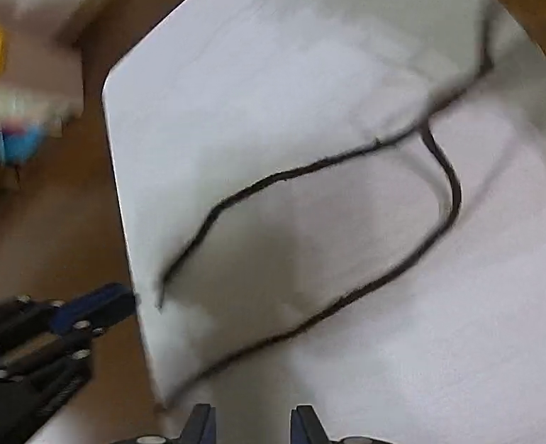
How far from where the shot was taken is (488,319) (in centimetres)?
20.1

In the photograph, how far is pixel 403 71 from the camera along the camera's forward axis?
244mm

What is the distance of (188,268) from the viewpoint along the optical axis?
318mm

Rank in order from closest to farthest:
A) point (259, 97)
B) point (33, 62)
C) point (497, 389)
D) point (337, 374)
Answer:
1. point (497, 389)
2. point (337, 374)
3. point (259, 97)
4. point (33, 62)

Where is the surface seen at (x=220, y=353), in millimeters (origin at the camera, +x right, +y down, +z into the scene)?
(-30, 75, 293)

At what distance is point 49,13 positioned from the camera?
1695 millimetres

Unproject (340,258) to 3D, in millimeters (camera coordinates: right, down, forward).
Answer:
(32, 17, 252)

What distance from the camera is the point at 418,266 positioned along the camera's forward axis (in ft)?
0.740

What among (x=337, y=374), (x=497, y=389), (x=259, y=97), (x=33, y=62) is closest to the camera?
(x=497, y=389)

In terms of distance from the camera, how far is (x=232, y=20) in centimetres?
32.3

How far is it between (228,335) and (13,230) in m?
2.032

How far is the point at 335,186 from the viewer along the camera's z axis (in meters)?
0.259

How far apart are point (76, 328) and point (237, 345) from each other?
0.092 m

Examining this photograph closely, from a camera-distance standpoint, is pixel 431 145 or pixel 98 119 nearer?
pixel 431 145

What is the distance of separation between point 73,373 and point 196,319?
8.3cm

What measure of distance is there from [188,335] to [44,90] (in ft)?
5.071

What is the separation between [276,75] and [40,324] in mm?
198

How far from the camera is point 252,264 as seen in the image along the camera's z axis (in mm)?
285

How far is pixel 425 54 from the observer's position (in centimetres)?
23.7

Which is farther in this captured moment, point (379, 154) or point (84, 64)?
point (84, 64)

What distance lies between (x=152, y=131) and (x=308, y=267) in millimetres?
166

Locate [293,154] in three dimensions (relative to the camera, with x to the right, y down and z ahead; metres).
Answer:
(0.011, -0.036, 0.278)

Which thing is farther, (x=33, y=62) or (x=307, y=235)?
(x=33, y=62)
